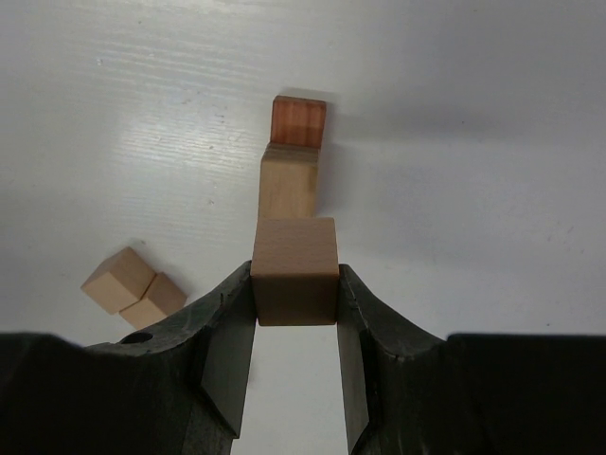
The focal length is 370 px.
Q: in the picture how much farther away the point at [211, 21] is than the point at [502, 341]
[A] 8.4 centimetres
[B] 16.4 centimetres
A: B
Q: Who is nearer to the camera, the point at [561, 312] or the point at [325, 32]?
[A] the point at [561, 312]
[B] the point at [325, 32]
A: B
Q: How far does the point at [160, 122] sit from the point at [561, 312]?
[A] 54.3 centimetres
[B] 32.6 centimetres
A: B
Q: Report the point-to-point distance between the point at [211, 21] and the point at [486, 39].
[A] 14.8 centimetres
[B] 21.4 centimetres
A: A
Q: Can you tell if the point at [486, 39] is more than 34 centimetres away from the camera?
[A] No
[B] Yes
A: A
